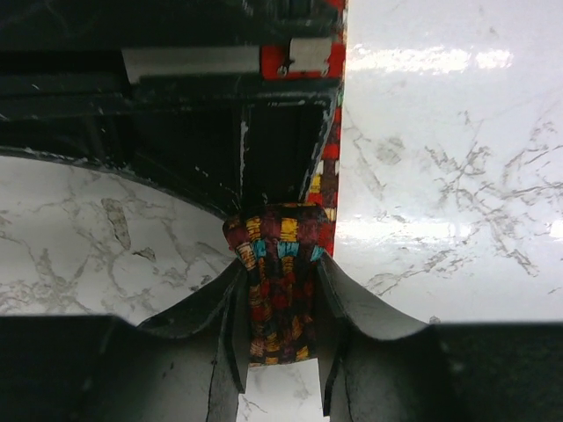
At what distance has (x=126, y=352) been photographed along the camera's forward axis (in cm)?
3.8

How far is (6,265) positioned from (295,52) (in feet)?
0.60

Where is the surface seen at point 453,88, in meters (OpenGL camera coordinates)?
(0.076, 0.056, -0.156)

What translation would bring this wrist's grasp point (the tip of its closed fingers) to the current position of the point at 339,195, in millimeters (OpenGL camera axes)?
(27, 27, -16)

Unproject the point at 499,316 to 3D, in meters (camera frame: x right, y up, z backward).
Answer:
(0.110, -0.054, -0.177)

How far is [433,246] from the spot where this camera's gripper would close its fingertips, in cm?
7.7

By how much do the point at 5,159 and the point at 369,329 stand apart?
0.18 m

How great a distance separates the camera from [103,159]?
8.9 cm

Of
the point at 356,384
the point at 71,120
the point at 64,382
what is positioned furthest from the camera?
the point at 71,120

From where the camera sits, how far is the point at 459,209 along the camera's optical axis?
0.17 metres

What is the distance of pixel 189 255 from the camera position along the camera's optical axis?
0.17m

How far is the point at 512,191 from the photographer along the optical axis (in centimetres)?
16.5

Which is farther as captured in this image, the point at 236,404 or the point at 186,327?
the point at 236,404

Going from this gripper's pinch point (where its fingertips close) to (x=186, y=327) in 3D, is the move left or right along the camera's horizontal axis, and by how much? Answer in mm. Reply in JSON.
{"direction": "left", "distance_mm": 18}

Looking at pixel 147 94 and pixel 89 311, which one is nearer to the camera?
pixel 147 94

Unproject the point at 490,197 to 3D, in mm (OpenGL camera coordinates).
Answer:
(98, 7, -165)

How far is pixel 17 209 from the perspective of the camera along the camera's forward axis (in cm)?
16.7

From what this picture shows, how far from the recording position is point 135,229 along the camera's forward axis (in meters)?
0.17

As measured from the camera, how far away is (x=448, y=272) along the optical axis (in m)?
0.17

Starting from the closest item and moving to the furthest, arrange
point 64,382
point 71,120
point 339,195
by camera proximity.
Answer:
point 64,382 → point 71,120 → point 339,195

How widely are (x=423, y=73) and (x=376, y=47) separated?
0.02 m

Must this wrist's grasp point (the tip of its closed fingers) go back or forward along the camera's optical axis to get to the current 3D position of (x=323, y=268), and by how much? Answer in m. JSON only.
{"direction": "back", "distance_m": 0.034}

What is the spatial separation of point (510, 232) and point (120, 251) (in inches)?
7.58

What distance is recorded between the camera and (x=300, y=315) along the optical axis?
12.7cm

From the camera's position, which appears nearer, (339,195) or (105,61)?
(105,61)

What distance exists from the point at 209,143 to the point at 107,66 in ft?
0.12

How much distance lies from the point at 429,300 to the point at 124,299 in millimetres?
156
